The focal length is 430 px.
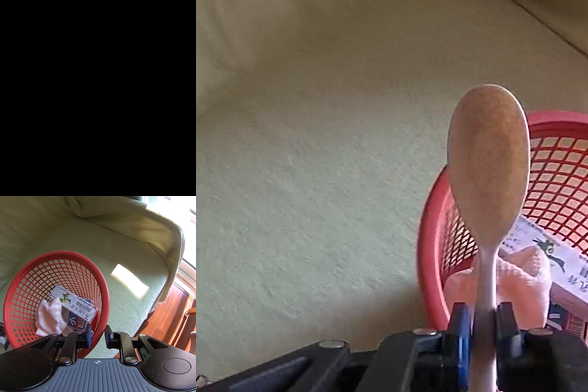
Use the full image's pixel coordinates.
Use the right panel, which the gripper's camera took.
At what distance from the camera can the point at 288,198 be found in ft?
1.335

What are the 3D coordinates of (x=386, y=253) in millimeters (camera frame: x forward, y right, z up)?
(389, -6, -52)

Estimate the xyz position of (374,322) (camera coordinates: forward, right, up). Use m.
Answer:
(0.359, -0.017, -0.107)

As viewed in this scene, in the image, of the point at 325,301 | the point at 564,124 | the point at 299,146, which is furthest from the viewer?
the point at 299,146

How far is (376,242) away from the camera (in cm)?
39.2

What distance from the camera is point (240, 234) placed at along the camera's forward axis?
38.8cm

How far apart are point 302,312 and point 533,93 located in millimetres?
370

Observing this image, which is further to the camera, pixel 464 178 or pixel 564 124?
pixel 564 124

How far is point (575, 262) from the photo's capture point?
299mm

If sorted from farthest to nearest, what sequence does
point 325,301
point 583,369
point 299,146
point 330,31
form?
point 330,31 > point 299,146 > point 325,301 > point 583,369

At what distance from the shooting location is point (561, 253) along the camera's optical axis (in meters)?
0.301

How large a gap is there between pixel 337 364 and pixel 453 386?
30mm

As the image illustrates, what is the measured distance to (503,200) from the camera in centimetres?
14.1

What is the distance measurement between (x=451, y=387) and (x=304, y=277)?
0.959ft

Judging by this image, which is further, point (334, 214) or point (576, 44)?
point (576, 44)

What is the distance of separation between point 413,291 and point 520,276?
0.420ft

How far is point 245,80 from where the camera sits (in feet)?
1.513

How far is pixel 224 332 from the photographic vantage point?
1.135 feet

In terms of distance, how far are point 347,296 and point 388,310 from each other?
3.8 cm

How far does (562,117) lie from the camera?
0.852 ft

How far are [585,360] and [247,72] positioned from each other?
1.524 ft

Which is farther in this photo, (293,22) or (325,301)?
(293,22)

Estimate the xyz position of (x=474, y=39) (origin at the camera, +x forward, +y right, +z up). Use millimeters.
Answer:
(535, 102, 208)
